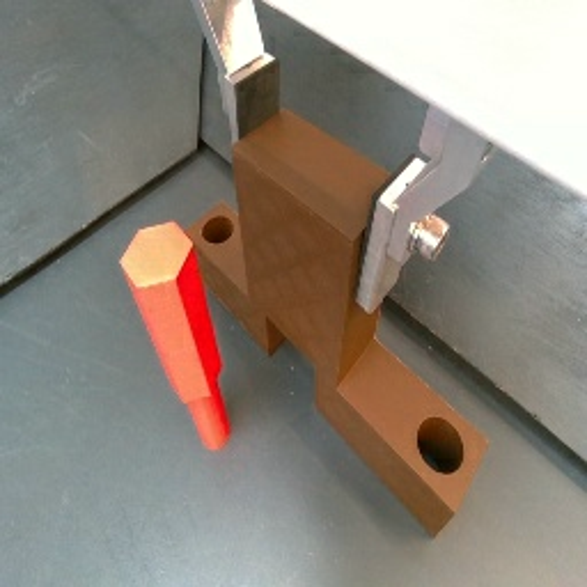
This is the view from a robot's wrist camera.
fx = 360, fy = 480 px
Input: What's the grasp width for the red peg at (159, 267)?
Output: Just about 2.1 centimeters.
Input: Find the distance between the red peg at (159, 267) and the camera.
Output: Roughly 10.9 centimeters from the viewpoint.
